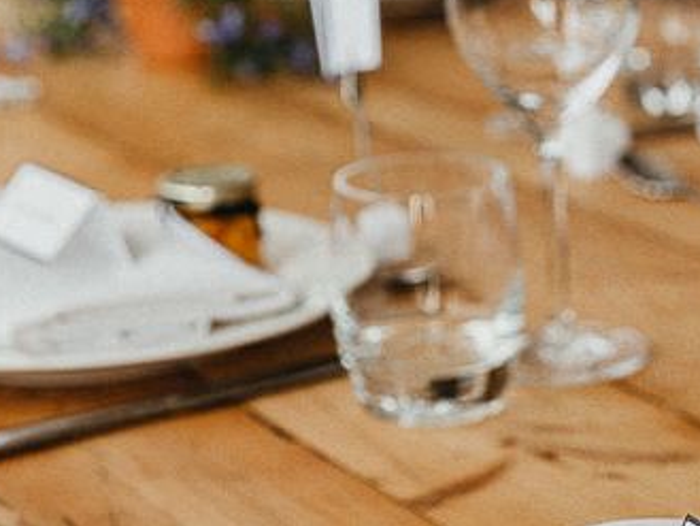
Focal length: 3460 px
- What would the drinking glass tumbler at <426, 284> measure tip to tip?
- Approximately 0.11 metres
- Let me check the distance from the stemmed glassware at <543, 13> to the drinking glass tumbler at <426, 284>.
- Approximately 0.13 metres
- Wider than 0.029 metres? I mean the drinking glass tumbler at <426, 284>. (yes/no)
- Yes
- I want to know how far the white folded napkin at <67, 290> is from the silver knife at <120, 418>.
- Approximately 0.07 metres
